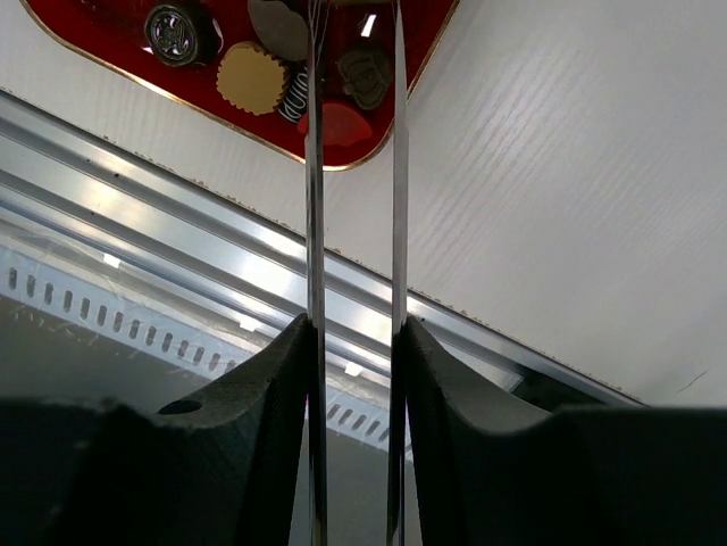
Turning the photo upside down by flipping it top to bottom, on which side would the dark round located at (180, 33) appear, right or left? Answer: Left
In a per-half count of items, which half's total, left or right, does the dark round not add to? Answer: Right
